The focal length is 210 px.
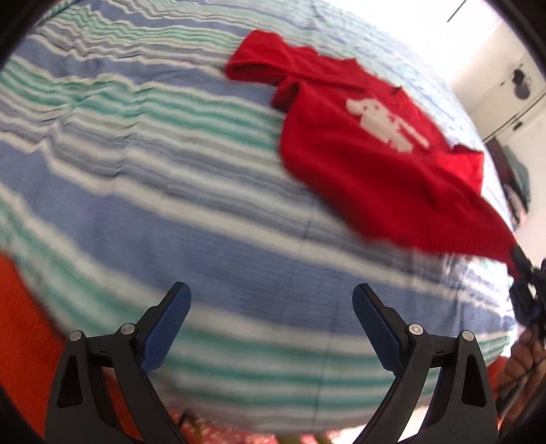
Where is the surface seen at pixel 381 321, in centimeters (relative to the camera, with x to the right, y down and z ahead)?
(4.8, 4.0, 7.5)

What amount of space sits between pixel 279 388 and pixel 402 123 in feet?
1.27

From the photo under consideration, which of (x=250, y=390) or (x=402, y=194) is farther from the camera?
(x=402, y=194)

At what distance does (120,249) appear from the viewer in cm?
10.8

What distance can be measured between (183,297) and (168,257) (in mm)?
35

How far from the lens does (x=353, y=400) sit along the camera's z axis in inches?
4.55

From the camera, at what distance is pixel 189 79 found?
0.18m

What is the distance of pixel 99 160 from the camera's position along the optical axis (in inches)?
4.75

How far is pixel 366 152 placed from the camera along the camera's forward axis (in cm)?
18.7

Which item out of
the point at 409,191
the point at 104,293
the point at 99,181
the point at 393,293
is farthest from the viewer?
the point at 409,191

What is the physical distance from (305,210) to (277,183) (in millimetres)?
30

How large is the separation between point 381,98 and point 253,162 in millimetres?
297

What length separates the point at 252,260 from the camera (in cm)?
13.5

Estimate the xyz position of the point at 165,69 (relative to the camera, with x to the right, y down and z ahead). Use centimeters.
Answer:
(-12.5, -19.0, 17.3)

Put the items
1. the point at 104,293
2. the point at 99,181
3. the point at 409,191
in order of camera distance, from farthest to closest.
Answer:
the point at 409,191, the point at 99,181, the point at 104,293

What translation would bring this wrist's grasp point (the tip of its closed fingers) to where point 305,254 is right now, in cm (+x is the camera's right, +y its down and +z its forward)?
(2.5, -1.7, 1.6)

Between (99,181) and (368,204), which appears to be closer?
(99,181)

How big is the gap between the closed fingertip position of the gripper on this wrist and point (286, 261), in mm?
20

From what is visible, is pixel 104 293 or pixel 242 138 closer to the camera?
pixel 104 293

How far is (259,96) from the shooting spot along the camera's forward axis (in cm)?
19.3

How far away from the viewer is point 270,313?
12.7cm

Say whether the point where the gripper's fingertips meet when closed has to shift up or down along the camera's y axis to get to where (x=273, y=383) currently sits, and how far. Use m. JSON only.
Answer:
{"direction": "down", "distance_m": 0.066}

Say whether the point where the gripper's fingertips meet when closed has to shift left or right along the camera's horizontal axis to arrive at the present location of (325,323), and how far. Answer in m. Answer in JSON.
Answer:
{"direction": "right", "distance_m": 0.039}

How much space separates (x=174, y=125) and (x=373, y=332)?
201mm

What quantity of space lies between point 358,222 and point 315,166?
60mm

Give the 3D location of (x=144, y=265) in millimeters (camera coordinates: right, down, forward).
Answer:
(-77, 22, 111)

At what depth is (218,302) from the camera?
4.71 inches
